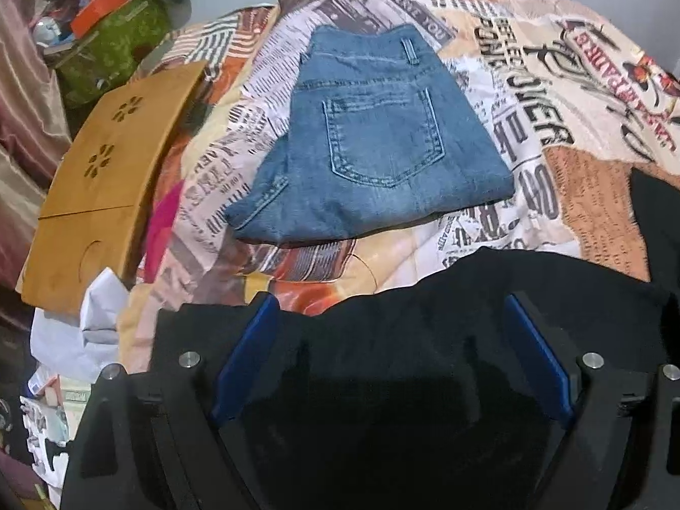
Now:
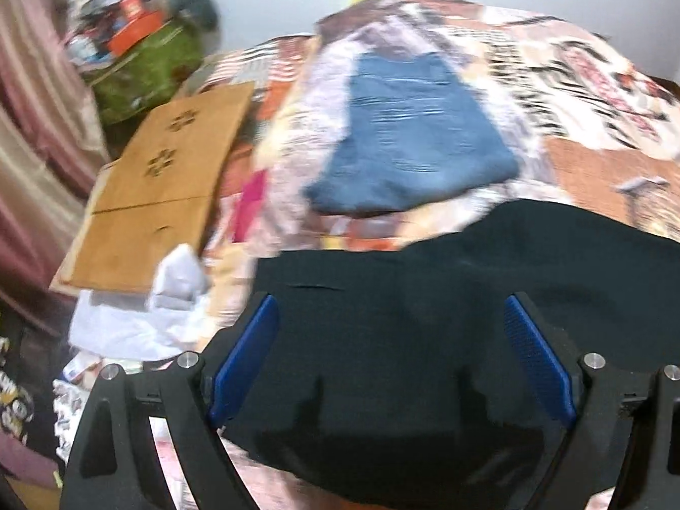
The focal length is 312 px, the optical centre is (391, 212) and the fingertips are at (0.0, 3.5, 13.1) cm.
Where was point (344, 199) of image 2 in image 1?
[272, 224]
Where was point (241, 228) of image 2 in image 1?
[151, 263]
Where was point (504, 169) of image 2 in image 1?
[489, 188]
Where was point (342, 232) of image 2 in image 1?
[269, 269]
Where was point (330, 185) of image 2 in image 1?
[256, 205]
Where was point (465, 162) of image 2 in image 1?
[437, 174]
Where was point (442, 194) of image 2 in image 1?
[404, 220]
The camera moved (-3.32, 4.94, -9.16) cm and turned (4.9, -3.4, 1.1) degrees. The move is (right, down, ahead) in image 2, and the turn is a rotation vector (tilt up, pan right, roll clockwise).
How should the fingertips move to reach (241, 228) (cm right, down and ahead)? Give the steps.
Same point in image 1: (151, 263)
Lens distortion: too large to triangulate
Estimated depth ≈ 30.9 cm
Right of the camera ≈ -16.2 cm
Down from the camera ≈ 1.8 cm
Offset = (right, down, depth) - fingertips = (-16.2, 1.8, 30.9) - (0.0, 3.5, 13.1) = (-16.2, -1.7, 17.8) cm
If I closed now, would that point be between the fingertips? no
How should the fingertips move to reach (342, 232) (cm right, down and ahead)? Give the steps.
Same point in image 1: (269, 269)
Lens distortion: small
Without the rotation = (269, 269) rotated by (-4.9, 3.4, -1.1) degrees = (289, 298)
Shift in y = 298 - 232 = 66 px
Pixels from centre = 298 - 212 = 86 px
Depth = (focal length * move down - pixels from centre * move ahead) / shift = (312 * 4.94 - 86 * (-9.16)) / 66 = (1541.28 - (-787.76)) / 66 = 2329.04 / 66 = 35.3 cm
Right of the camera = (x - centre x) * depth / focal length = (342 - 391) * 35.3 / 312 = -5.5 cm
Down from the camera = (y - centre y) * depth / focal length = (232 - 212) * 35.3 / 312 = 2.3 cm
Offset = (right, down, depth) - fingertips = (-5.5, 2.3, 35.3) - (0.0, 3.5, 13.1) = (-5.5, -1.2, 22.2) cm
If I closed now, would that point be between the fingertips? no
